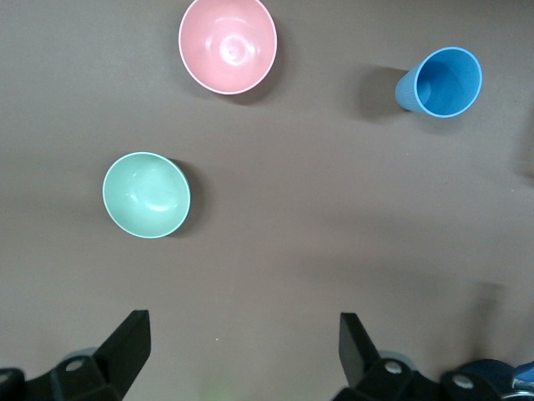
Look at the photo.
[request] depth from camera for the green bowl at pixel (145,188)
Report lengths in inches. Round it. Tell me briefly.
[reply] The z-distance from the camera to the green bowl at pixel (145,188) is 21 in.
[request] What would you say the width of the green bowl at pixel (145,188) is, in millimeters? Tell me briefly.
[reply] The real width of the green bowl at pixel (145,188) is roughly 132 mm.
